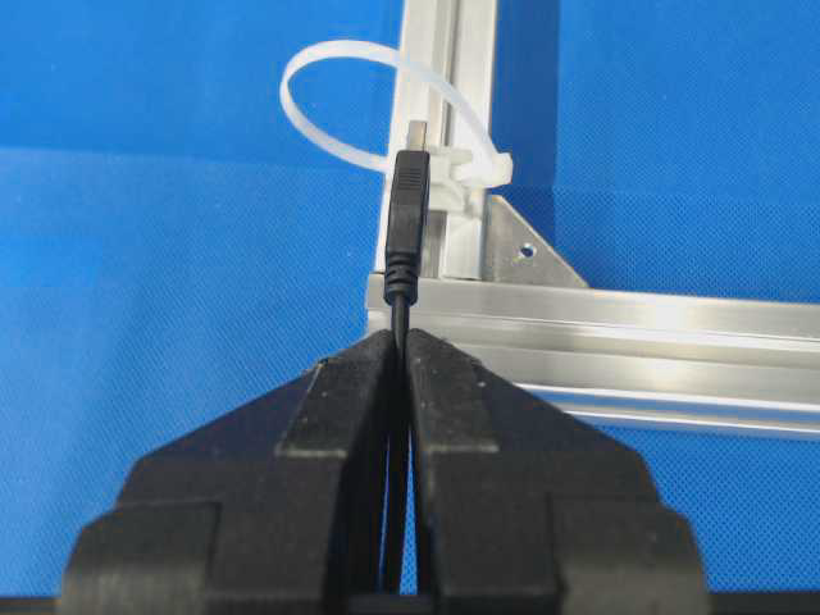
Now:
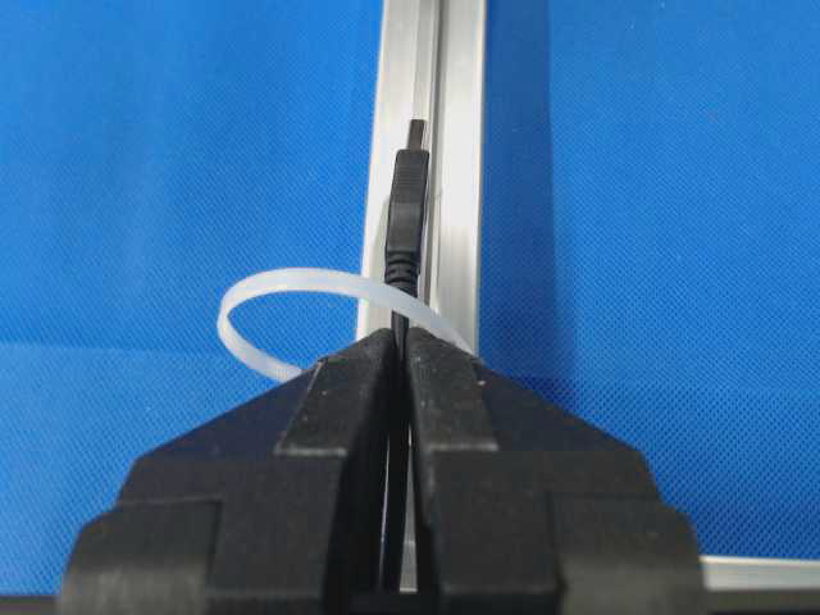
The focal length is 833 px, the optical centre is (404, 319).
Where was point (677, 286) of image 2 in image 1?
[660, 120]
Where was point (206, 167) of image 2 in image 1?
[265, 22]
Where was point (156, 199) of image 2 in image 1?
[223, 46]
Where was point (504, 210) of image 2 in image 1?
[516, 59]
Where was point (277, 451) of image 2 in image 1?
on the gripper
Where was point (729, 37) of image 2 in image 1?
out of view
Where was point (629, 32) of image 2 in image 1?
out of view
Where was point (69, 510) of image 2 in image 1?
[153, 279]
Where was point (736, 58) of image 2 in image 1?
out of view
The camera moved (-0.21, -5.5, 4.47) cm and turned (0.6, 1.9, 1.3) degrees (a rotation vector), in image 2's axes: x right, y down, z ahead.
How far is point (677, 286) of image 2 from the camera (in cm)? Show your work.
Match in image 1: (660, 120)
Lens distortion: small
With the camera's turn undone = (660, 120) rotated by (-0.6, -1.9, -1.3) degrees = (625, 126)
Shift in y = 126 - 286 = -160 px
Pixels from centre = 126 - 319 = -193 px
Depth = (focal length × move down - pixels from centre × move ahead) / shift = (833 × (-5.5) - (-193) × 4.47) / (-160) = (-4581.5 - (-862.71)) / (-160) = -3718.79 / (-160) = 23.2 cm
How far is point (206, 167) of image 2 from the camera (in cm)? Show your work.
Match in image 1: (265, 22)
Lens distortion: small
With the camera's turn undone = (265, 22) rotated by (-0.6, -1.9, -1.3) degrees = (230, 34)
Shift in y = 34 - 167 = -133 px
Pixels from centre = 34 - 319 = -285 px
Depth = (focal length × move down - pixels from centre × move ahead) / shift = (833 × (-5.5) - (-285) × 4.47) / (-133) = (-4581.5 - (-1273.95)) / (-133) = -3307.55 / (-133) = 24.9 cm
